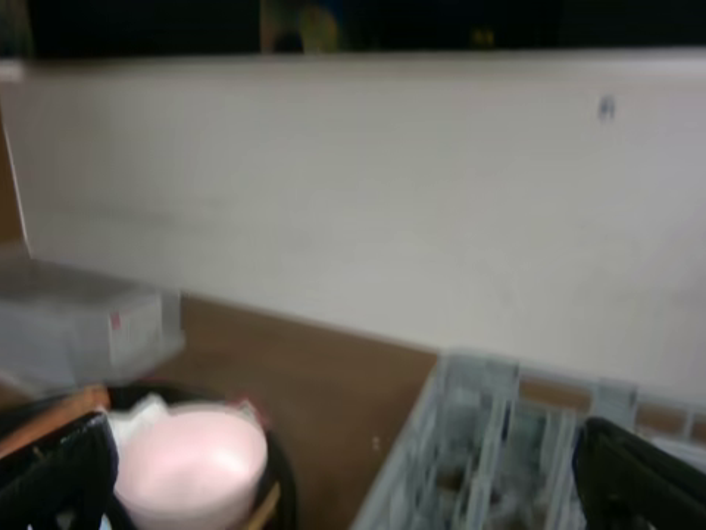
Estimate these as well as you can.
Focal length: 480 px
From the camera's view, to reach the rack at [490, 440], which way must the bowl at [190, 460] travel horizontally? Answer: right
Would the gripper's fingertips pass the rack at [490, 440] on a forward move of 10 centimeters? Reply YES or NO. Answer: NO
